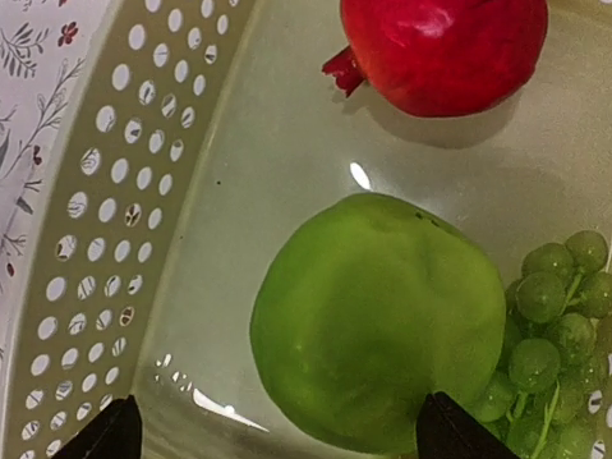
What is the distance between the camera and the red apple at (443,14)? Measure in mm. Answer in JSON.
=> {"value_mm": 108}
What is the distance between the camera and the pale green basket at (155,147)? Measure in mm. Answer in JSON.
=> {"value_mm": 159}
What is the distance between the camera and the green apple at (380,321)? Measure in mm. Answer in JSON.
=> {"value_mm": 99}
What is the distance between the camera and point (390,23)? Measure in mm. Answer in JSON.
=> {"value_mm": 114}
